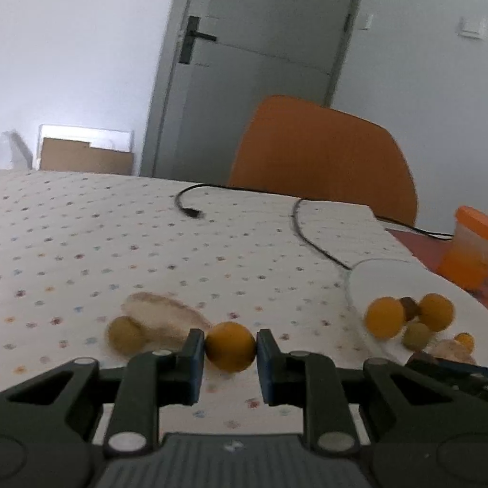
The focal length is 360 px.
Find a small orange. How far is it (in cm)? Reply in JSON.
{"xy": [229, 347], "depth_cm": 13.9}
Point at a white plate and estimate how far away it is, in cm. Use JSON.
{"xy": [373, 280], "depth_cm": 34.9}
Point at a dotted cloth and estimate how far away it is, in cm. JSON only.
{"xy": [5, 280], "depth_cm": 25.9}
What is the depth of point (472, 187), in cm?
90.2
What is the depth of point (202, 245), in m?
0.386
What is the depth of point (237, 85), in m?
1.567
